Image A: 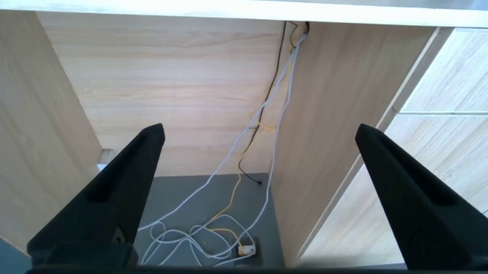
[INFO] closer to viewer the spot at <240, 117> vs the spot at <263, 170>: the spot at <240, 117>
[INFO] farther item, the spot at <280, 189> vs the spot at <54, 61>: the spot at <280, 189>
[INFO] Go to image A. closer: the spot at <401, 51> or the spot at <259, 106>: the spot at <401, 51>
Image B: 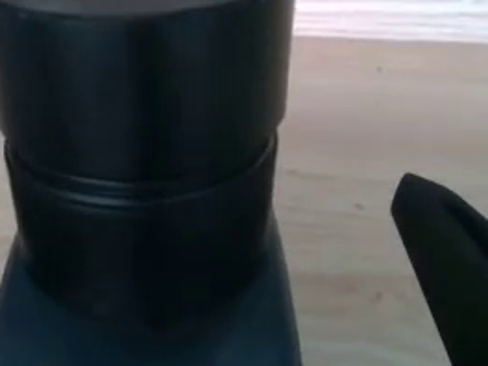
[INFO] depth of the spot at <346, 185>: 9.5 inches
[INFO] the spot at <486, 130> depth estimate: 10.9 inches
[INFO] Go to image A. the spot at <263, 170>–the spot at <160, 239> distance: 21.0 inches
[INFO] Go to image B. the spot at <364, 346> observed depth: 7.0 inches
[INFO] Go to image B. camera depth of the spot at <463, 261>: 4.2 inches
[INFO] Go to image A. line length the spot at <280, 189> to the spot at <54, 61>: 33.5 inches
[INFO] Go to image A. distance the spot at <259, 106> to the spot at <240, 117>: 3.3 inches
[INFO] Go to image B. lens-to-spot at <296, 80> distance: 12.3 inches
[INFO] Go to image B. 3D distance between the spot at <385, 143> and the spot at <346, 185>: 1.4 inches
